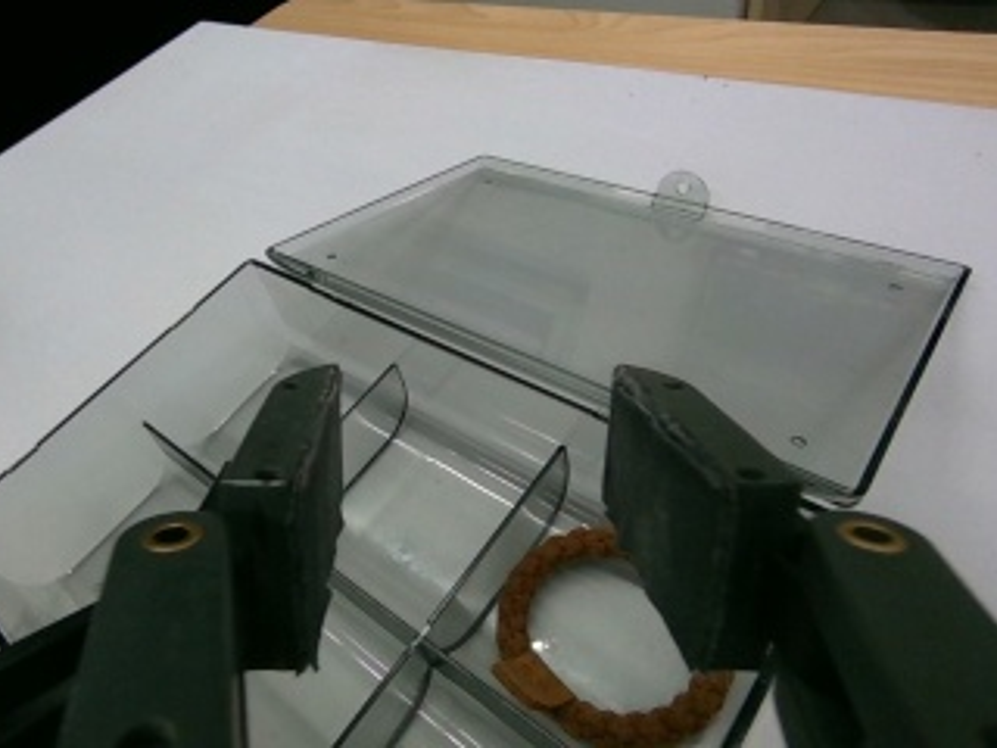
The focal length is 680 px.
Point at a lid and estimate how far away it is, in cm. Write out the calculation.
Pixel: (565, 272)
Edge pixels: (395, 193), (911, 388)
Size in pixels = √((911 - 395)² + (388 - 193)²) = 552 px
Physical size ≈ 20.6 cm
Depth = focal length · physical size / size in pixels = 680 · 20.6 / 552 = 25.4 cm
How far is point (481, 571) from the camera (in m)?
0.164
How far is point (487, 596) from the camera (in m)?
0.170
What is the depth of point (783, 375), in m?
0.196
